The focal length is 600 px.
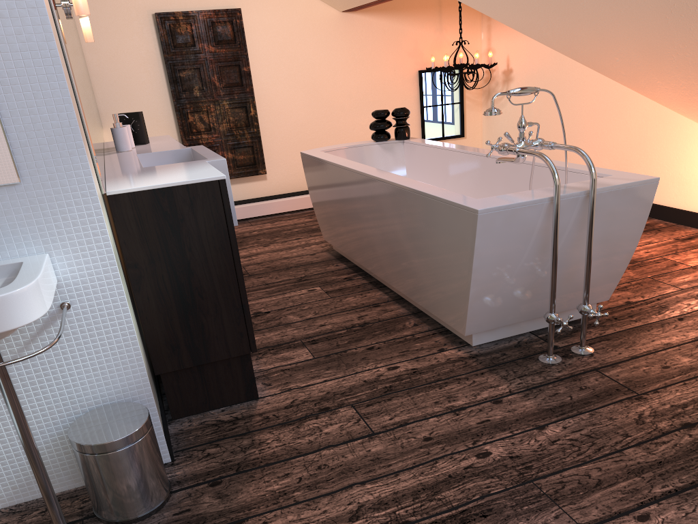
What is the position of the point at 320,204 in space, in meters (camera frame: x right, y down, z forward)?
(-0.18, -0.51, 3.78)

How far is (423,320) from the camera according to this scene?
9.32 ft

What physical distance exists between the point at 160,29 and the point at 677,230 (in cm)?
392

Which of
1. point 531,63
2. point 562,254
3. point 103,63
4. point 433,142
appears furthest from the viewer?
point 531,63

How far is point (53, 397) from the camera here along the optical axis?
1745 mm

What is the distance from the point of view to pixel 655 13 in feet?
8.42

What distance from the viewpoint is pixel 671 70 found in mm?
2765

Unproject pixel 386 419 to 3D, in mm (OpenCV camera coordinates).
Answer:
(131, 463, 2090)

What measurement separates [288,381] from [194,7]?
11.5 feet

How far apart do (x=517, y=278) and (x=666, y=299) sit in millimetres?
1007

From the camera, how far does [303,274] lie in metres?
3.62

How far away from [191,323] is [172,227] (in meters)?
0.35

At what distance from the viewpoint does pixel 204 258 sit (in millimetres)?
2005

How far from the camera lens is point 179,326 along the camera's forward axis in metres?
2.06

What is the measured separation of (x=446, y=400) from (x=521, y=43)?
3954 mm

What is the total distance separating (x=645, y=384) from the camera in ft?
7.08

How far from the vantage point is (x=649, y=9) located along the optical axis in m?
2.57

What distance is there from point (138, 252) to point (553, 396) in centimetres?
150

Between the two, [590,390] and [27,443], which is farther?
[590,390]

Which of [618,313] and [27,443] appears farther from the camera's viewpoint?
[618,313]

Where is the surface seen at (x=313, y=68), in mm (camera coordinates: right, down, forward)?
(-303, -1841, 5115)

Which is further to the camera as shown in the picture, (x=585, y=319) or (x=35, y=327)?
(x=585, y=319)

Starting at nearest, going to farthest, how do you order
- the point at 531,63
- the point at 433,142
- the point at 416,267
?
1. the point at 416,267
2. the point at 433,142
3. the point at 531,63
